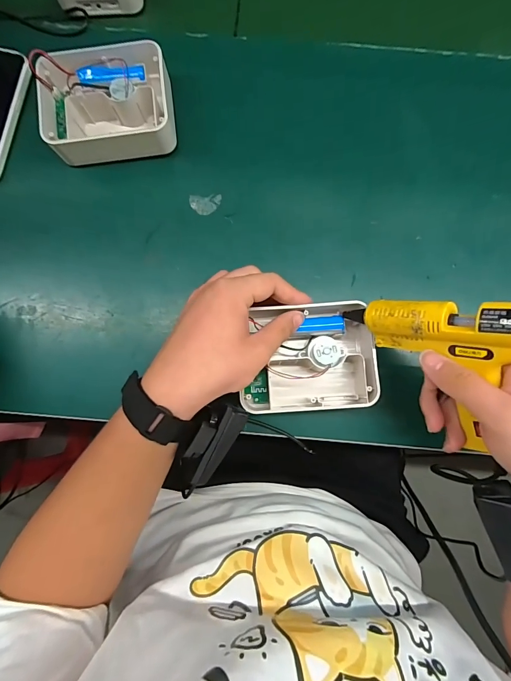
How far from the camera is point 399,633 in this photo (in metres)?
0.27

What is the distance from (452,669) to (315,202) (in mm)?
424

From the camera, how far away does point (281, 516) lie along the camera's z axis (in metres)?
0.38

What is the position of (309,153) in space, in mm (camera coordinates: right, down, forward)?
(60, -207, 378)

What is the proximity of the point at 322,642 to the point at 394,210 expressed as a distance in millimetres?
392

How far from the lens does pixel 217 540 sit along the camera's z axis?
1.238ft

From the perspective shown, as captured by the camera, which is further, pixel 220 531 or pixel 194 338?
pixel 220 531

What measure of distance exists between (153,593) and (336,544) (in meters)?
0.18

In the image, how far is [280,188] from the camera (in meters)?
0.38

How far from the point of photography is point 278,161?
378 mm

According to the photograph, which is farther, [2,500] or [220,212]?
[2,500]

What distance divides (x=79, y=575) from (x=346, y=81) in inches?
20.36

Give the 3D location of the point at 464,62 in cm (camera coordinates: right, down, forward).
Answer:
(23.6, -31.3, 38.7)

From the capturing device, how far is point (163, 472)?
306mm

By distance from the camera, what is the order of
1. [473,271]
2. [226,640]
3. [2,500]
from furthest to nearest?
1. [2,500]
2. [473,271]
3. [226,640]

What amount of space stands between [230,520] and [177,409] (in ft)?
0.69

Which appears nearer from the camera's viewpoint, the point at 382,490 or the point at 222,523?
the point at 222,523

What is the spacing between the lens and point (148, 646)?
25.0cm

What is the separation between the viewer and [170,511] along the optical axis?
1.438 feet

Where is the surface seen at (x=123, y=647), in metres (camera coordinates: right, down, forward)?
(-0.096, 0.224, 0.250)

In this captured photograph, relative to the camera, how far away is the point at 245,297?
0.904 feet

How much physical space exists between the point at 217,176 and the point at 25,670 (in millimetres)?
437

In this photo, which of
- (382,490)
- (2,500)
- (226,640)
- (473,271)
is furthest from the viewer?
(2,500)
